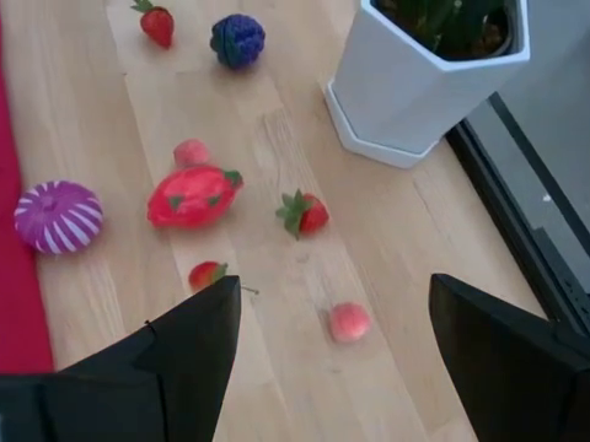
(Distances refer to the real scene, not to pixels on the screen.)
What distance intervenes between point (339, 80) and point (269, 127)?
7.9cm

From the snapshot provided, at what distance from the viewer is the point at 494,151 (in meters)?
1.586

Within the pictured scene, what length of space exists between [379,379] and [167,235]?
20.4 centimetres

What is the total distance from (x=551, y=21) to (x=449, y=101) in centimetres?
235.6

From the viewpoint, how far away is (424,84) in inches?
11.16

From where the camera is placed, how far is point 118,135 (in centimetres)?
35.0

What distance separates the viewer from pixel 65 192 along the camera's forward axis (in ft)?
0.922

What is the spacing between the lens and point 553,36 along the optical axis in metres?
2.023

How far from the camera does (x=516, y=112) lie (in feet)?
5.620

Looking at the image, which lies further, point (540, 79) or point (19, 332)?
point (540, 79)

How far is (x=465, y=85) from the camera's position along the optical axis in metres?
0.288

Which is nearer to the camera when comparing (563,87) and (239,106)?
(239,106)

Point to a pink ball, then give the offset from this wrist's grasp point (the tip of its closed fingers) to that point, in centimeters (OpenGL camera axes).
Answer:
[352, 322], offset (3.3, -5.8, -19.4)

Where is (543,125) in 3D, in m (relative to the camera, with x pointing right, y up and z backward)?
(1.078, 0.413, -1.711)

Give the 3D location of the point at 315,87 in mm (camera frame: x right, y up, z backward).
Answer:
(21, 140, -419)

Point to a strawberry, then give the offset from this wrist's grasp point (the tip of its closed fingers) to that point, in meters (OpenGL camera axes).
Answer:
[305, 213], offset (-0.002, 0.026, -0.218)

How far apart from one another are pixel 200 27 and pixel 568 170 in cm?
172.5

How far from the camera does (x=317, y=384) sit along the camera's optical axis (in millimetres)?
299

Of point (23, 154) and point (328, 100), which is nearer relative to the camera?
point (23, 154)
